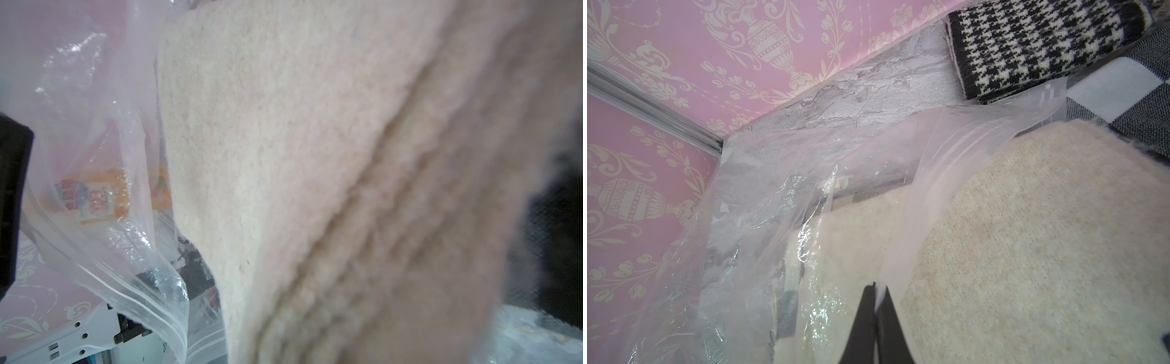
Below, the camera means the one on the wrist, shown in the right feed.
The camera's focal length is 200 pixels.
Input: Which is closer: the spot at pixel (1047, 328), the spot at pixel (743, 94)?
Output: the spot at pixel (1047, 328)
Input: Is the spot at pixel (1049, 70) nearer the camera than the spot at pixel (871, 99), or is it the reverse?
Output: the spot at pixel (1049, 70)
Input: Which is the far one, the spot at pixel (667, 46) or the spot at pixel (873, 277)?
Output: the spot at pixel (667, 46)
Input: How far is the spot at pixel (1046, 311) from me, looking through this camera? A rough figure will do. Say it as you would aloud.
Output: fifteen centimetres
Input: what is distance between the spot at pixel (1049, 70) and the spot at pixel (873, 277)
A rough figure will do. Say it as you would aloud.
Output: thirty-four centimetres
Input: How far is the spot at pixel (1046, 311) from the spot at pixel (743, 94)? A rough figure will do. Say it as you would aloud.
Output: sixty-six centimetres
